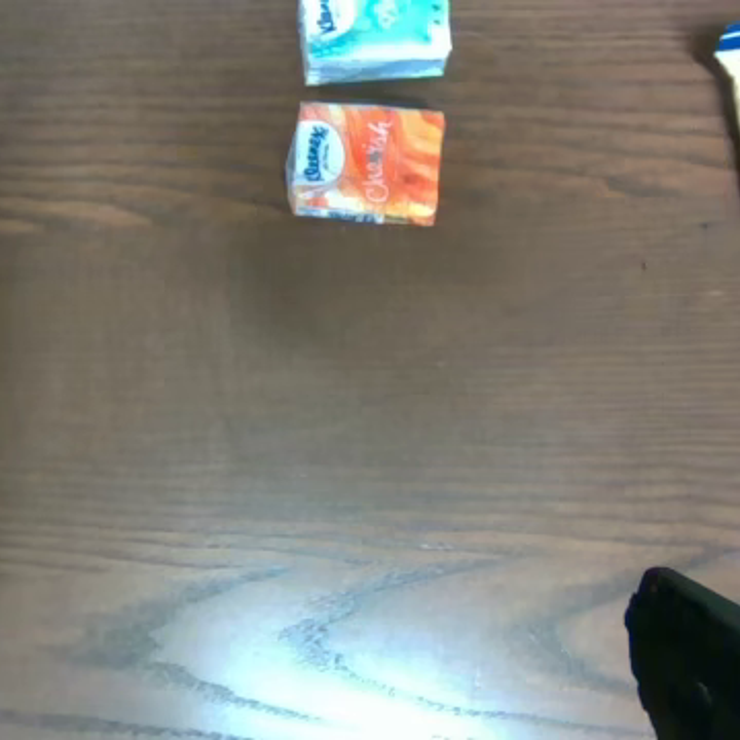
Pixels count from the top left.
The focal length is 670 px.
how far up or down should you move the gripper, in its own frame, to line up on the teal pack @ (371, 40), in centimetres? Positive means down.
-7.5
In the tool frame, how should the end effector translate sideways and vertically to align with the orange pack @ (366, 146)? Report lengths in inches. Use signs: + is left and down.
-1.3, -1.1
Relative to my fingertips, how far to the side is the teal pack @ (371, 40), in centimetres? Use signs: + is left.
-3.5
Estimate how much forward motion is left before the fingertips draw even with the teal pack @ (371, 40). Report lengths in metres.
0.301
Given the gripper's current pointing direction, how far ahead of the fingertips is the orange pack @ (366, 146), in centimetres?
27.3
